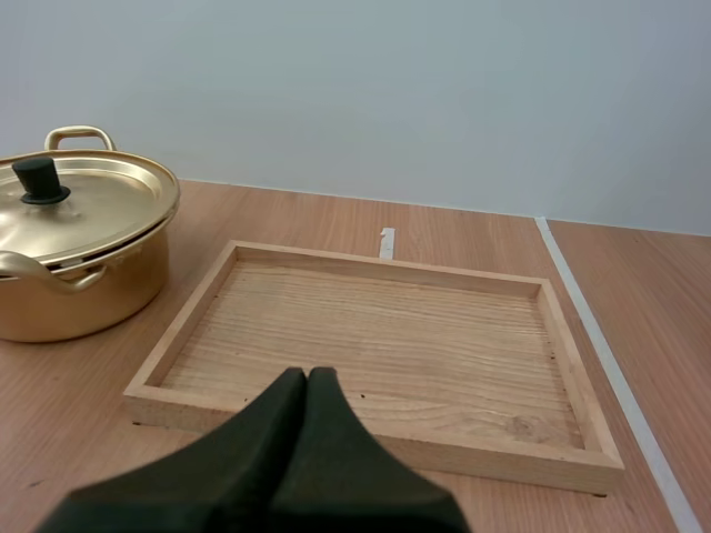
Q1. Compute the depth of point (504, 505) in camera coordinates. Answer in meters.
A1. About 0.216 meters.

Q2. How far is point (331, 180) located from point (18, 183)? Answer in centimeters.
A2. Best guess: 27.5 centimeters.

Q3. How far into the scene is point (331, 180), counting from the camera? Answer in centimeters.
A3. It's about 47.5 centimeters away.

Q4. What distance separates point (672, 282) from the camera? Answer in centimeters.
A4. I'd say 38.8 centimeters.

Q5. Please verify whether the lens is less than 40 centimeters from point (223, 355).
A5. Yes.

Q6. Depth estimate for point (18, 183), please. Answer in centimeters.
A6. Around 31.2 centimeters.

